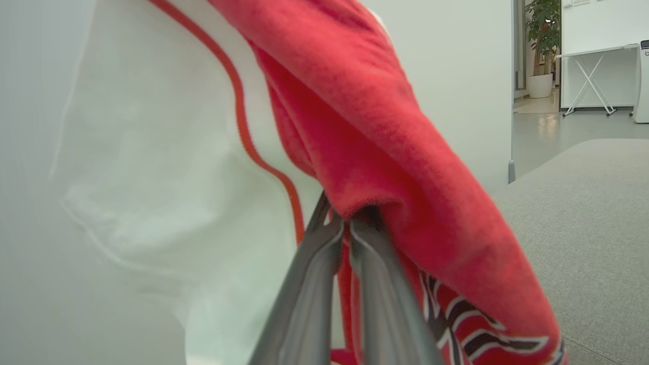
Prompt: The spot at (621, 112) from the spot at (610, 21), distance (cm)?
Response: 89.6 cm.

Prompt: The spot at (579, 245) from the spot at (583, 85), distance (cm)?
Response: 359.2 cm.

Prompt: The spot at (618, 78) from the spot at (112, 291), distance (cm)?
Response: 407.1 cm.

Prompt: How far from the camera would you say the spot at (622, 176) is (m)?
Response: 0.622 m.

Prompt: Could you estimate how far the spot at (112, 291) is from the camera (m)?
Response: 0.504 m.

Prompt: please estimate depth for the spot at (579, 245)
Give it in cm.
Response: 44.0 cm.

